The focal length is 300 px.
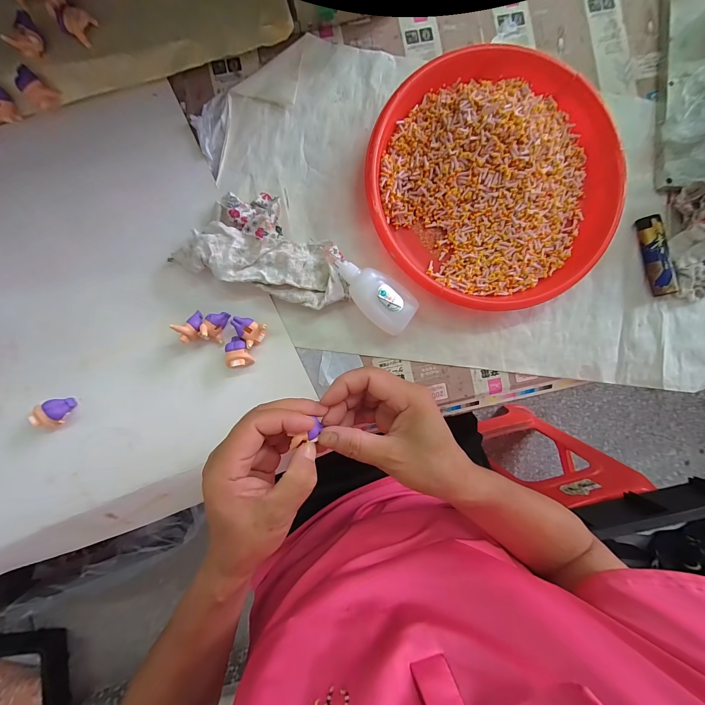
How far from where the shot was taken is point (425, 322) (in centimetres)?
30.3

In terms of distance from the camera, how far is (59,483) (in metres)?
0.28

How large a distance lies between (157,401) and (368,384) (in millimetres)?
210

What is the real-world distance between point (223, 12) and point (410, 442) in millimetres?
415

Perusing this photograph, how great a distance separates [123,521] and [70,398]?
0.13 meters

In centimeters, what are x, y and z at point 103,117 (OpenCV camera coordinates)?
(-23.5, -22.1, 28.2)

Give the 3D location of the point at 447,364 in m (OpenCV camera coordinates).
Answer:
(0.096, 0.012, 0.304)

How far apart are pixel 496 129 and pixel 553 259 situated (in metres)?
0.13

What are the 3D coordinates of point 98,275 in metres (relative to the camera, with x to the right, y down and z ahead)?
(-0.245, -0.074, 0.289)

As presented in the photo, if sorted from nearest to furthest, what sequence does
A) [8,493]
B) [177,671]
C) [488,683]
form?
[488,683]
[177,671]
[8,493]

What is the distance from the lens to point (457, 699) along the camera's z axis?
0.550 feet

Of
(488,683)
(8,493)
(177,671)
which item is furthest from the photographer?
(8,493)

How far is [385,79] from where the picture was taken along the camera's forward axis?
11.71 inches

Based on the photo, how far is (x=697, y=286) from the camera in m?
0.30

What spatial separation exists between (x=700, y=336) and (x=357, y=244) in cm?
35.8

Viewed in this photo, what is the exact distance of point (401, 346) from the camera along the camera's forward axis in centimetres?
30.3

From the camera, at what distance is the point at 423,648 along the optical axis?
0.19 metres

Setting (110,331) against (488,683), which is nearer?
(488,683)

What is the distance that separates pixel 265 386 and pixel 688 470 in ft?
4.90

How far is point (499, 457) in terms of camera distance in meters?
1.01

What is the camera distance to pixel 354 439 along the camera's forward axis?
224 millimetres

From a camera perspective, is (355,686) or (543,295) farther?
(543,295)
